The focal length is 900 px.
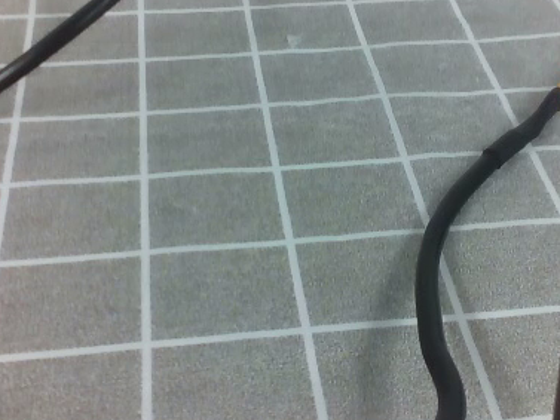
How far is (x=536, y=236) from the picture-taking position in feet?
0.977

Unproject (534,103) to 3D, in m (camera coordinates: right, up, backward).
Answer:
(0.099, 0.042, -0.352)

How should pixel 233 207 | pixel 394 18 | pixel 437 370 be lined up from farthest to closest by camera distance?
pixel 394 18
pixel 233 207
pixel 437 370

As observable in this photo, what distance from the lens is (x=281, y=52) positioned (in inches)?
15.11

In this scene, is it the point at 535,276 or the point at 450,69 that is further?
the point at 450,69

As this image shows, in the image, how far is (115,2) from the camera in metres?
0.399

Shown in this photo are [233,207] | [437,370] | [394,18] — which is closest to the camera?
[437,370]

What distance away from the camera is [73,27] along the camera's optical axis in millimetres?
380

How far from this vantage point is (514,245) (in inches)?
11.63

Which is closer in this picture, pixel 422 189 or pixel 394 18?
pixel 422 189

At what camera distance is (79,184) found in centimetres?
32.9

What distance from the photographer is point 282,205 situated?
0.314m

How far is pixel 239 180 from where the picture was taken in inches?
12.80

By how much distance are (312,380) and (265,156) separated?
4.02 inches

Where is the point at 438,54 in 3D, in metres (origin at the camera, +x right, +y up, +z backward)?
(0.066, 0.065, -0.377)

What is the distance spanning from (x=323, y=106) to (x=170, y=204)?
77mm

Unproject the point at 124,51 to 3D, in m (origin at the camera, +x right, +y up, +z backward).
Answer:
(-0.067, 0.068, -0.390)

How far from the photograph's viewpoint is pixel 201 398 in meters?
0.259

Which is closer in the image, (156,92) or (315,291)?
(315,291)

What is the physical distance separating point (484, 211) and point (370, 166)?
0.045 meters

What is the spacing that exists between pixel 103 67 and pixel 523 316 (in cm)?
20.5

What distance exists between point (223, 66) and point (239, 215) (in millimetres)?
92

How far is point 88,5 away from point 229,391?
0.203 m
